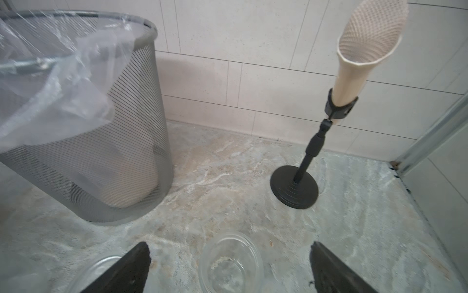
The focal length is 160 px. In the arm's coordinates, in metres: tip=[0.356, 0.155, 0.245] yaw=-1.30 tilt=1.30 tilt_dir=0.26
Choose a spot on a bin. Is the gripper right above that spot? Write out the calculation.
Bin: pixel (151, 114)
Going straight down, the gripper lands: below the picture
Offset right in the picture ≈ -0.123 m
Offset up in the picture ≈ 0.200 m
Picture right, in the arm's axes = (cos(yaw), sin(yaw)) = (cos(-1.30), sin(-1.30)) = (0.267, -0.964)
Picture up, in the arm's axes = (-sin(yaw), cos(yaw)) = (0.964, 0.267)
Move = offset right · picture right + offset up · picture up = -0.123 · (0.267, -0.964) + 0.200 · (0.964, 0.267) = (0.160, 0.172) m
Target = tip + move = (0.356, 0.155) + (0.160, 0.172) = (0.516, 0.327) m
Distance to move = √(0.160² + 0.172²) = 0.235 m
Lined up (within 0.02 m)? 0.235 ≥ 0.02, so no
